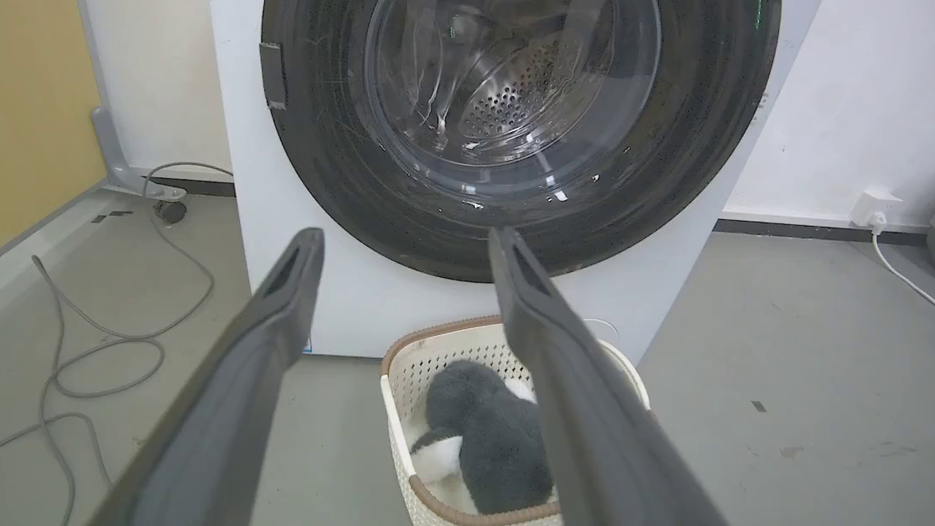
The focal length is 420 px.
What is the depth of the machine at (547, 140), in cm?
47.7
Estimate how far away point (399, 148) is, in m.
0.503
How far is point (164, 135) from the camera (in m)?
1.032
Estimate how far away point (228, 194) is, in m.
1.109
